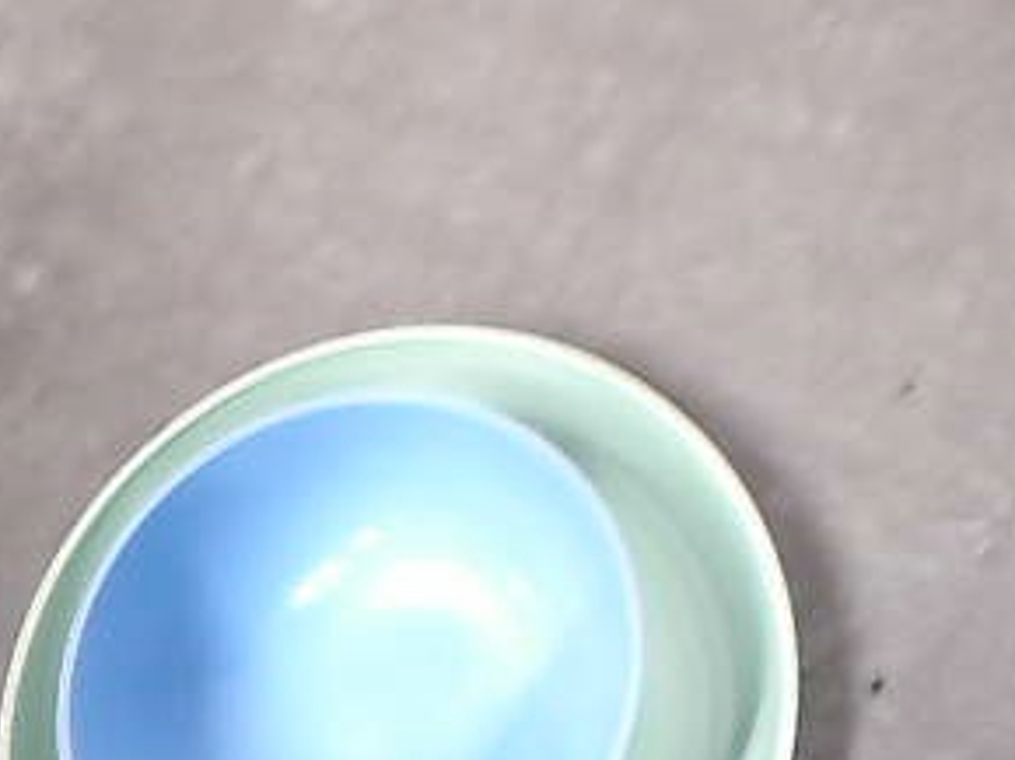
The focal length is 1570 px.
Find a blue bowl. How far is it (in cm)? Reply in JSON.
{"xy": [355, 660], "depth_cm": 41.2}
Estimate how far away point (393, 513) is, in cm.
41.8
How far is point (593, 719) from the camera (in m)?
0.374
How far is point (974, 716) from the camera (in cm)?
37.2
